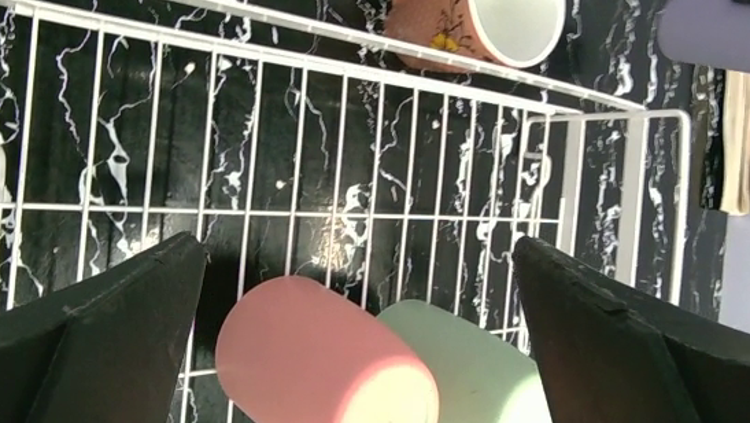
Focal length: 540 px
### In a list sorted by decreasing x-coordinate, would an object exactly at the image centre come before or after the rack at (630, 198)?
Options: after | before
after

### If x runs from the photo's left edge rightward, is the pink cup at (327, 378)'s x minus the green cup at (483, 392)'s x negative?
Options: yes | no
yes

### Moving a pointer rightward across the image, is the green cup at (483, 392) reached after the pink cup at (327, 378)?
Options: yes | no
yes

